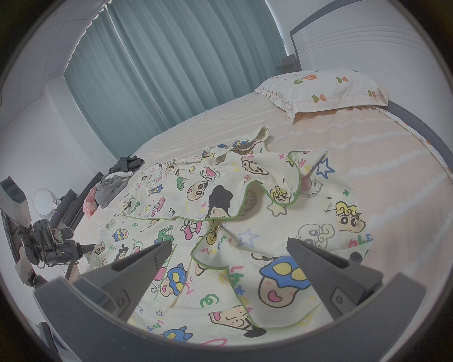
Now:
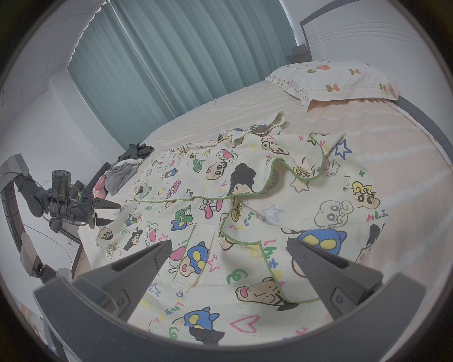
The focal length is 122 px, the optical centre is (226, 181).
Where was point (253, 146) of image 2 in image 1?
[234, 164]
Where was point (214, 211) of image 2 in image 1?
[194, 232]
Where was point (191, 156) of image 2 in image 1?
[177, 172]
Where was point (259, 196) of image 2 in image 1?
[237, 219]
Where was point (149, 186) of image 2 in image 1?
[137, 201]
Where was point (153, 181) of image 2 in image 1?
[141, 196]
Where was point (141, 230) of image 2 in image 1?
[126, 248]
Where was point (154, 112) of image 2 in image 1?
[147, 123]
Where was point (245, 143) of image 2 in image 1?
[226, 161]
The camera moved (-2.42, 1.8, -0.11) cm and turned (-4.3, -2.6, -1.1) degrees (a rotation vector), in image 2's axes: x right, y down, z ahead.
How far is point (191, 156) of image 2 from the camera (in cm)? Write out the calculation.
Same point in image 1: (177, 172)
Lens distortion: small
With the camera's turn undone = (177, 172) rotated by (4.3, 2.6, 1.1) degrees = (183, 162)
Disparity in x = 183 - 191 = -8 px, too small to triangulate
Depth ~ 33.4 cm
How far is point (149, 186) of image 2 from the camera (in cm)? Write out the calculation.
Same point in image 1: (137, 201)
Lens distortion: too large to triangulate
Depth ~ 30.3 cm
